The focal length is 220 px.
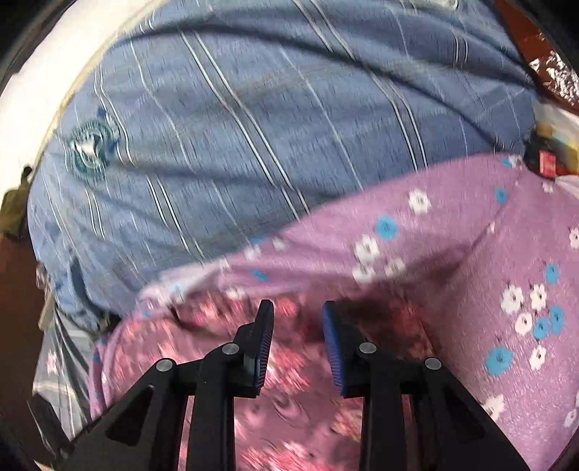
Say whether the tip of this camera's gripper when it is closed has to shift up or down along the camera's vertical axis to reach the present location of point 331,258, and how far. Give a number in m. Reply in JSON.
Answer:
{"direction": "up", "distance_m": 0.027}

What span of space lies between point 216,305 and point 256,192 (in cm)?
13.9

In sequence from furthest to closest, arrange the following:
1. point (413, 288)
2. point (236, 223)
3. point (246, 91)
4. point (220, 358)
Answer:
1. point (236, 223)
2. point (246, 91)
3. point (413, 288)
4. point (220, 358)

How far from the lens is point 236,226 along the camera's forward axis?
269 millimetres

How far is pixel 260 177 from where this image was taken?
23.6 centimetres

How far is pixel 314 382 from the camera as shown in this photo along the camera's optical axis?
144 mm

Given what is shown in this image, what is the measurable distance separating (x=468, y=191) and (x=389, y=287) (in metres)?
0.13

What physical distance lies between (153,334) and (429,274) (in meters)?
0.35

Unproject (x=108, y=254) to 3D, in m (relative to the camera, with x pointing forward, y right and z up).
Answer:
(0.292, -0.328, -0.011)

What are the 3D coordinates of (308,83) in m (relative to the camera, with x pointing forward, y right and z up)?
(0.181, 0.015, 0.167)

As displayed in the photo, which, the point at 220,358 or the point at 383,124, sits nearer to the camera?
the point at 220,358

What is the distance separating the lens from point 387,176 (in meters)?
0.22

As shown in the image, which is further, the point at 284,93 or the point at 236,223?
the point at 236,223

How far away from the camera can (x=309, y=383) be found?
145 mm

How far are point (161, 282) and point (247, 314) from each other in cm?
16.3

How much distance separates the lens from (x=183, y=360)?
0.21 m

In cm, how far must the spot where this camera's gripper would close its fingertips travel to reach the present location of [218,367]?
7.0

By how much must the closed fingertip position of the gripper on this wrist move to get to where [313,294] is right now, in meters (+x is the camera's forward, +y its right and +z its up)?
(0.063, 0.017, -0.004)

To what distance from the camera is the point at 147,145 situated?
21.4 cm

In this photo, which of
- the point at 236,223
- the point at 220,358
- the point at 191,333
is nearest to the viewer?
the point at 220,358

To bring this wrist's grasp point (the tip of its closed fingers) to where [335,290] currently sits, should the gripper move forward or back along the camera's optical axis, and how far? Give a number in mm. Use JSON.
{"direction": "forward", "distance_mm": 57}

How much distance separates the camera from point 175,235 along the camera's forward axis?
275 millimetres

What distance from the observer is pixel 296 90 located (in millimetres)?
186

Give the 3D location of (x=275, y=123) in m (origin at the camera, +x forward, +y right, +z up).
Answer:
(0.206, -0.019, 0.130)

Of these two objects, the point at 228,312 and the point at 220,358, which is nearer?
the point at 220,358

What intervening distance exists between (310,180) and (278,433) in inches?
9.54

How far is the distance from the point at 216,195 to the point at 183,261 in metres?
0.11
